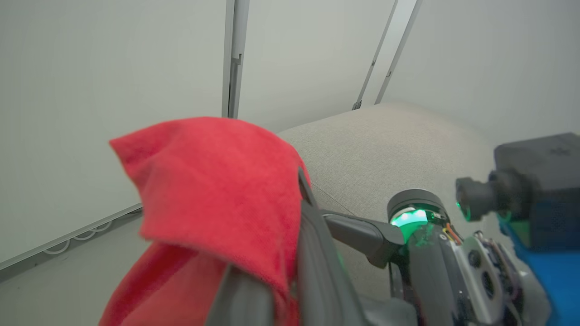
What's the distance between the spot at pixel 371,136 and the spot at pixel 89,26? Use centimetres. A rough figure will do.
71 cm
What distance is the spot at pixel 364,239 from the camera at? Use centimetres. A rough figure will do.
13 cm
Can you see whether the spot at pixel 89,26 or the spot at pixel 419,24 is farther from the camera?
the spot at pixel 419,24
